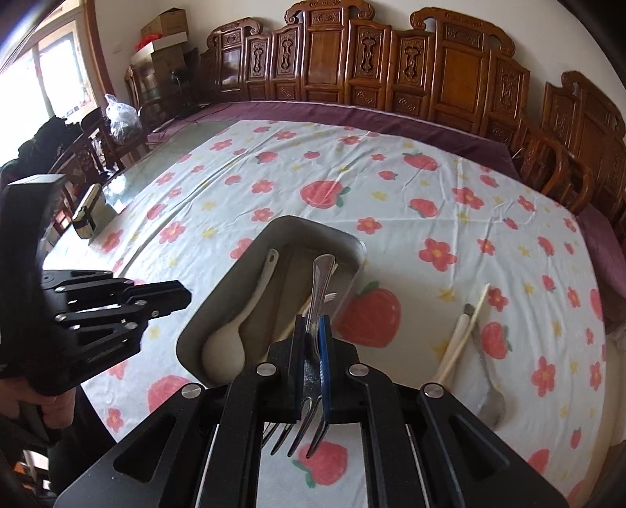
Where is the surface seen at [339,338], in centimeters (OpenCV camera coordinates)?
(3.0, 8.0, 24.8)

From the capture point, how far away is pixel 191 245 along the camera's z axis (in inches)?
13.76

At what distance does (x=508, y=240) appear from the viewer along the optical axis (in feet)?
1.014

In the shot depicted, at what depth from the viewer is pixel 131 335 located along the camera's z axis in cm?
10.5

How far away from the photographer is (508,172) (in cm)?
62.7

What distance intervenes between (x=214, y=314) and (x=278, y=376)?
0.188 meters

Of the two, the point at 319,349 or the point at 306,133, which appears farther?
the point at 306,133

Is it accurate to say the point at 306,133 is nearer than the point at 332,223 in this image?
No

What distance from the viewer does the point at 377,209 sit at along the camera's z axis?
36.5cm

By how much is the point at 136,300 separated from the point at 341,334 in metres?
0.200

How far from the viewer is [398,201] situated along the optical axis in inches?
14.70

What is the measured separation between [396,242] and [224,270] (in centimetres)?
24.0

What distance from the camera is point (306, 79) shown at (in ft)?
3.472

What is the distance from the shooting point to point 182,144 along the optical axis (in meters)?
0.646

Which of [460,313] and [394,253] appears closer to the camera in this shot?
[460,313]

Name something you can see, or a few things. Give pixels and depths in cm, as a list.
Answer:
- fork [313, 352]: 11.1 cm

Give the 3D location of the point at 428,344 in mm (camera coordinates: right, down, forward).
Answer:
(128, 89, 233)

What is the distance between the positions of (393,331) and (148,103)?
1.872 meters
